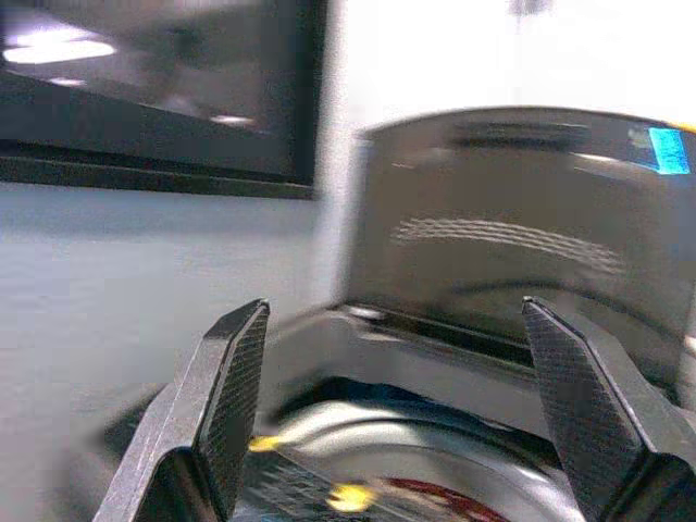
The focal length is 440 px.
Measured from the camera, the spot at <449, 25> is 72.3 cm away.
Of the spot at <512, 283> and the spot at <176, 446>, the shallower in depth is the spot at <176, 446>.
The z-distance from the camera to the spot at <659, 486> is 6.7 cm.
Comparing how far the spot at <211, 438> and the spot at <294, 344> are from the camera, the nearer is the spot at <211, 438>.
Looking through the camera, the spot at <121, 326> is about 52.0 cm away.
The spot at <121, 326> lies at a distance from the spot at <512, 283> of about 47.5 cm.
